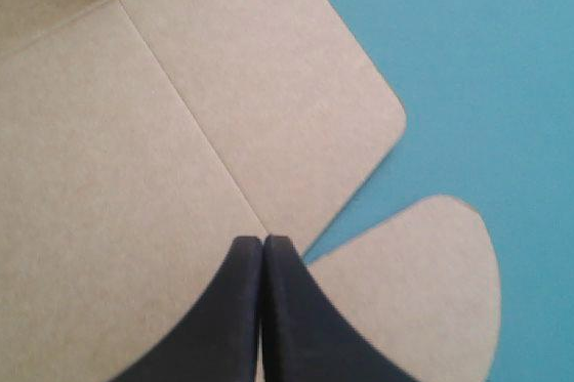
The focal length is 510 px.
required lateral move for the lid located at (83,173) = left
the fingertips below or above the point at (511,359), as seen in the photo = above
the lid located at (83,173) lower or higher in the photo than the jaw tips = higher
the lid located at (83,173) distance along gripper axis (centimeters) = 13.7
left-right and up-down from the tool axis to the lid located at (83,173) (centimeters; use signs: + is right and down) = -9.2, 3.7
